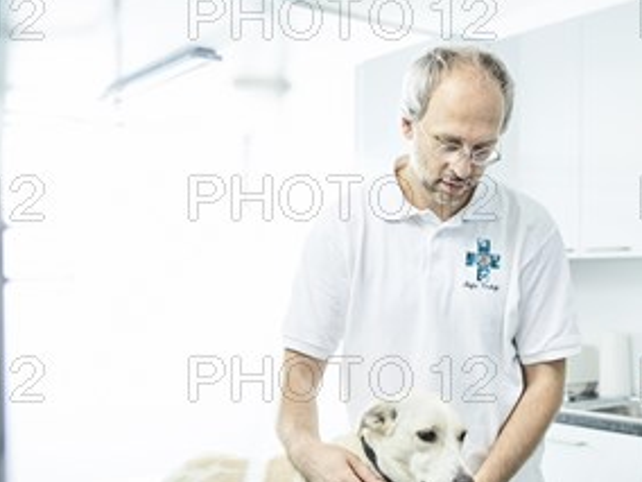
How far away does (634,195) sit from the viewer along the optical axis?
10.1ft

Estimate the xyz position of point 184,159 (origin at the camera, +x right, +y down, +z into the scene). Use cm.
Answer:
(-65, -39, 436)

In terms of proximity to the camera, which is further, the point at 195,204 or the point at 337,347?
the point at 195,204

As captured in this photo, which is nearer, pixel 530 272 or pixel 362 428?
pixel 362 428

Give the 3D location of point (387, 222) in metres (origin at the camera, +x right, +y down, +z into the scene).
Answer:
(0.13, -0.03, 1.72)

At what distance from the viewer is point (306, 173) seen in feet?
16.4

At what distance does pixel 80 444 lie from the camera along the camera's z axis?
12.2 feet

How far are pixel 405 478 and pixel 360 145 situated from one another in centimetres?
304

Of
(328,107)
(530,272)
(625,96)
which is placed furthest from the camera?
(328,107)

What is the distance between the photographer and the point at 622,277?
139 inches

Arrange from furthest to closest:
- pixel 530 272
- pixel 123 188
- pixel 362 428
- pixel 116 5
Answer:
pixel 123 188 → pixel 530 272 → pixel 362 428 → pixel 116 5

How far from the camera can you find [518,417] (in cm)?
167

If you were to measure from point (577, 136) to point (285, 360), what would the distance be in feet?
6.74

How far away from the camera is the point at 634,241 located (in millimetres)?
3086

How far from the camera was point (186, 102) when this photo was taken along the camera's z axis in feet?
14.4

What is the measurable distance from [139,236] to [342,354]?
248 centimetres

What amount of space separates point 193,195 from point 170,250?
272mm

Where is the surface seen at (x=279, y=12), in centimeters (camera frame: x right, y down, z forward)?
(-2, -11, 44)

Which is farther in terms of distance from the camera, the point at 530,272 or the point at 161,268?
the point at 161,268

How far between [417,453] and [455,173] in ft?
1.64

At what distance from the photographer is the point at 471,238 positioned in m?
1.72

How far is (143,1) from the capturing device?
3707 mm

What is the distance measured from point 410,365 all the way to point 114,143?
8.57ft
